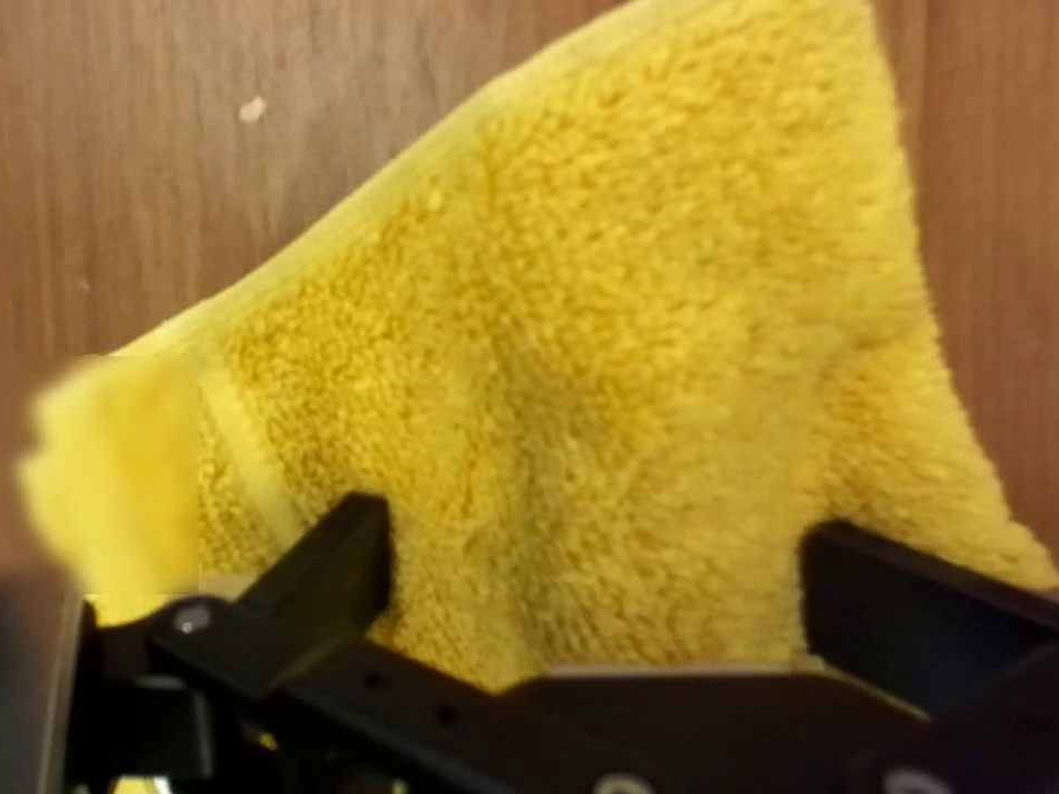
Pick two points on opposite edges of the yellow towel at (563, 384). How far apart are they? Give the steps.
True size ≈ 16.5 cm
Opposite edges: (56, 551), (919, 268)
Apparent size = √((919 - 56)² + (551 - 268)²) = 908 px
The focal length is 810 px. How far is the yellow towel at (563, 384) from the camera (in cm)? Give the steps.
Depth = focal length · true size / apparent size = 810 · 16.5 / 908 = 14.7 cm
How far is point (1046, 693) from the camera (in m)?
0.082
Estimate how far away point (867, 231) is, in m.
0.128
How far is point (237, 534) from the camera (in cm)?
15.6
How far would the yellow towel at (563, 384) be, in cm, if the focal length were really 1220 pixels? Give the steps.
Depth = focal length · true size / apparent size = 1220 · 16.5 / 908 = 22.2 cm
